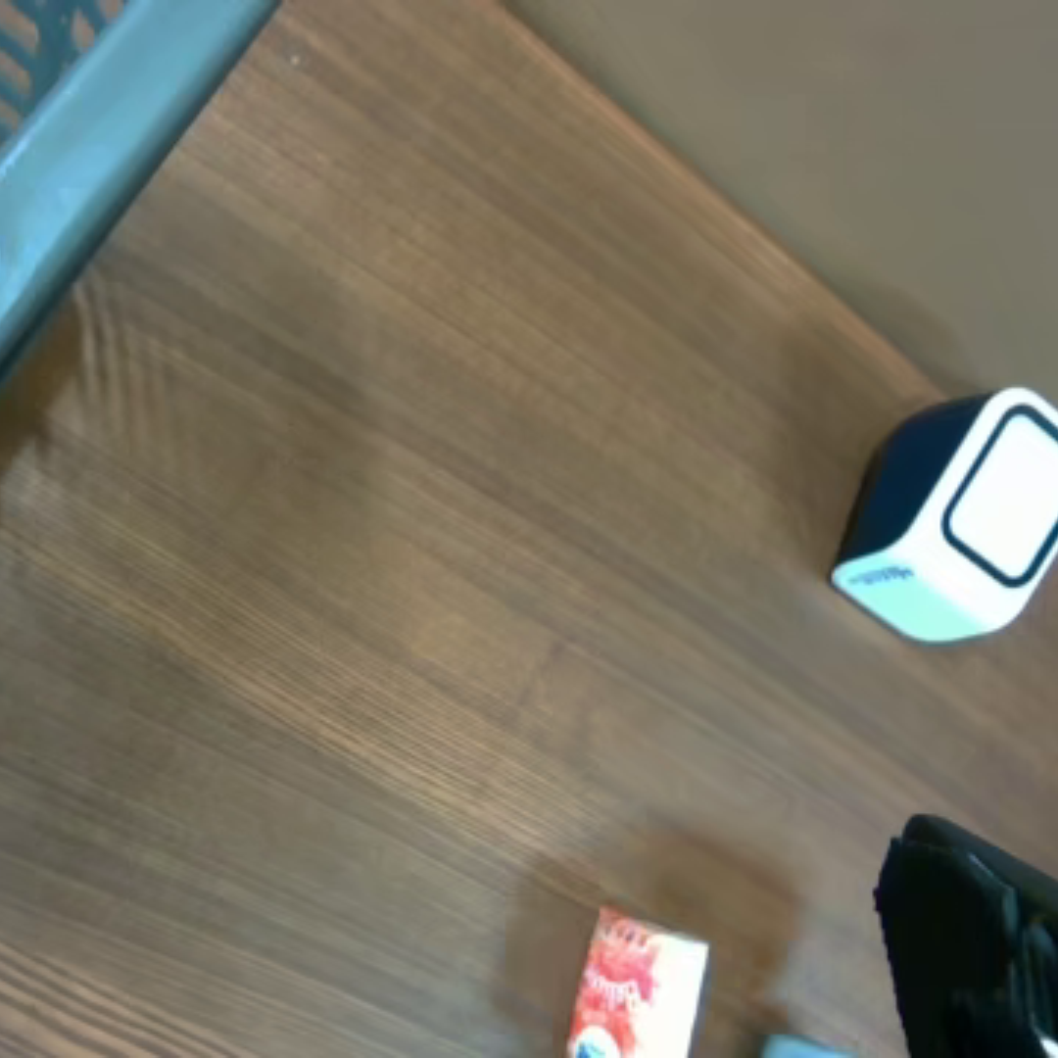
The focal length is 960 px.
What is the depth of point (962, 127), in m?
0.452
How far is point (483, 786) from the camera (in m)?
0.440
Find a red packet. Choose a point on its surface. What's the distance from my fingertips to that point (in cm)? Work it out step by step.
Where the fingertips would meet: pixel (406, 869), depth ≈ 9.5 cm
Red packet: pixel (642, 974), depth ≈ 42.0 cm
Forward = object depth - fingertip depth = 42.0 - 9.5 = 32.5 cm
Right of the fingertips ≈ 10.1 cm
Down from the fingertips ≈ 16.2 cm
Total distance = √(forward² + right² + down²) = √(32.5² + 10.1² + 16.2²) = 37.7 cm
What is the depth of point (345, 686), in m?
0.422
